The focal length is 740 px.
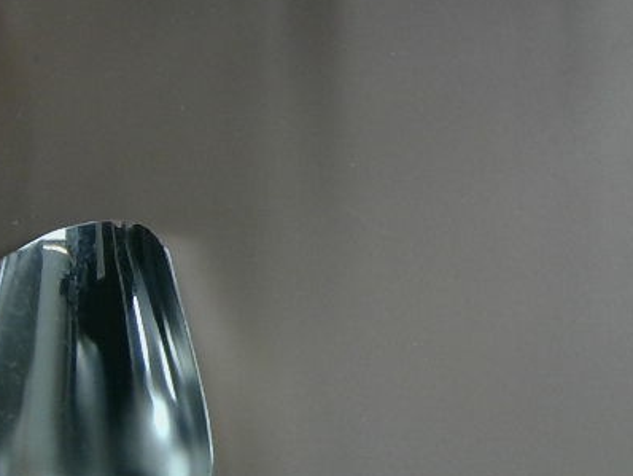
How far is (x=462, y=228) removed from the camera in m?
0.326

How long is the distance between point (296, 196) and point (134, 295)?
0.261ft

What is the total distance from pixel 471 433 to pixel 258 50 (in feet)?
0.643

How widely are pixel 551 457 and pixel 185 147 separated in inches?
8.46

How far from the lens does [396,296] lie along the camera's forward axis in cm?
33.0

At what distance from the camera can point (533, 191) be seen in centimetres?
32.2

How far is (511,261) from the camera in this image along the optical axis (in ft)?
1.067

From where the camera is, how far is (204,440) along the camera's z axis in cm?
30.6

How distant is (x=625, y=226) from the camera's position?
0.321 metres

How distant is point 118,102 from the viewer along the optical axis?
0.331 metres

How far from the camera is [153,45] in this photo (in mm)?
328

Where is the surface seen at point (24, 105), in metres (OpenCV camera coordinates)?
(-0.127, -0.058, 0.333)

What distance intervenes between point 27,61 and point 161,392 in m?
0.155

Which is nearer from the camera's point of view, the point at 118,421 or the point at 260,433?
the point at 118,421

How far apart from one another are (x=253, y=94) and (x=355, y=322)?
0.111 meters

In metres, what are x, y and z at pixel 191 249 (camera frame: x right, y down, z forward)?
(-0.055, 0.005, 0.334)

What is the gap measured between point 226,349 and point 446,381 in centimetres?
9.9

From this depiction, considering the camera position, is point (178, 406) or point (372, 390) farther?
point (372, 390)

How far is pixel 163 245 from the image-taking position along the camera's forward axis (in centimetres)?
31.8

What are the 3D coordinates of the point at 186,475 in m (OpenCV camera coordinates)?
(-0.052, 0.095, 0.311)

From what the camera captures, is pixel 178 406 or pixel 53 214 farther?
pixel 53 214
